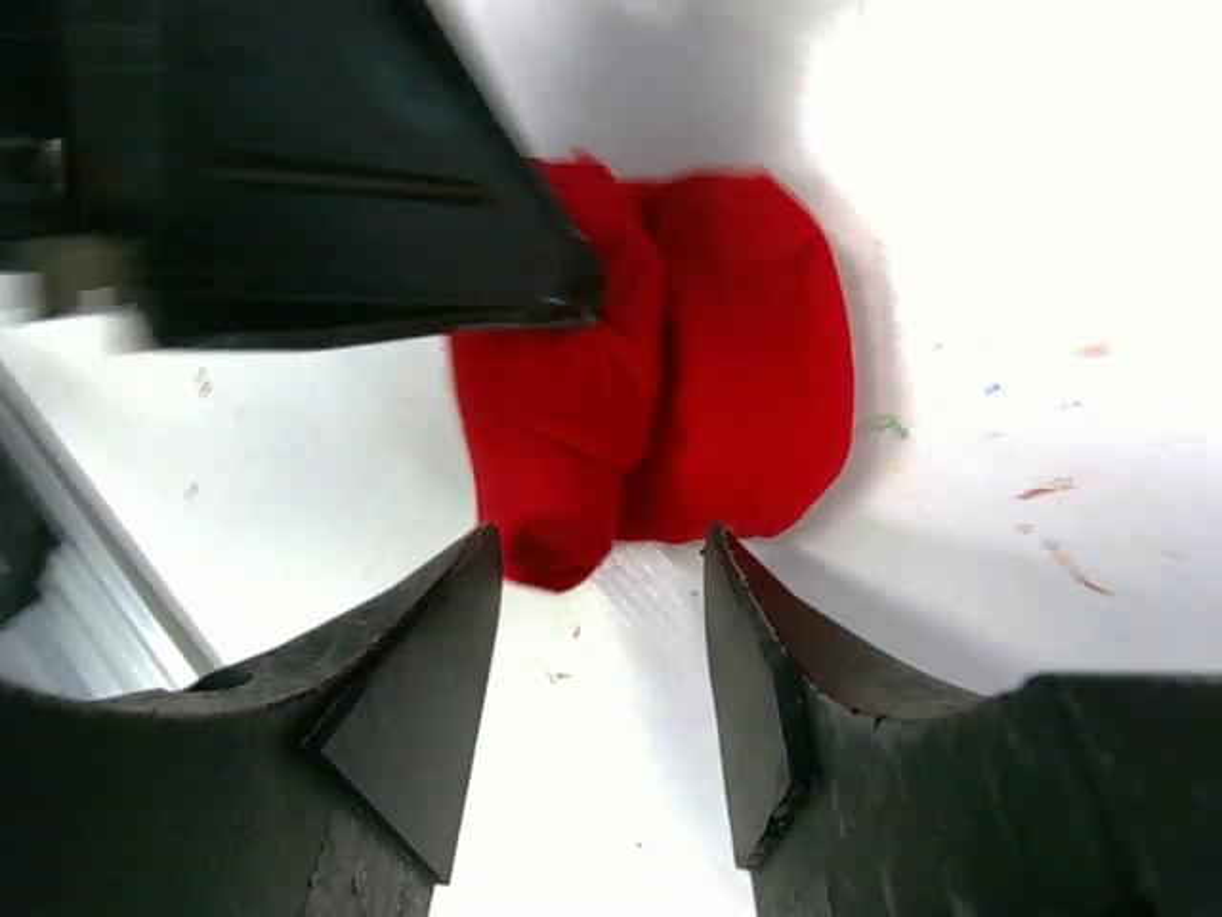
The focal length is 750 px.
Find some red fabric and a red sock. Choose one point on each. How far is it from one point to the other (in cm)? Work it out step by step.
Red fabric: at (638, 428), depth: about 16.1 cm
Red sock: at (753, 434), depth: about 15.7 cm
Offset in the image plane: about 2.4 cm
Depth offset = 16.1 - 15.7 = 0.4 cm
Distance = sqrt(offset in the image plane^2 + depth offset^2) = sqrt(2.4^2 + 0.4^2) = 2.4 cm
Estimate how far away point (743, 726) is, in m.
0.098
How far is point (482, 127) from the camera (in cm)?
12.0
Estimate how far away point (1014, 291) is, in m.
0.140
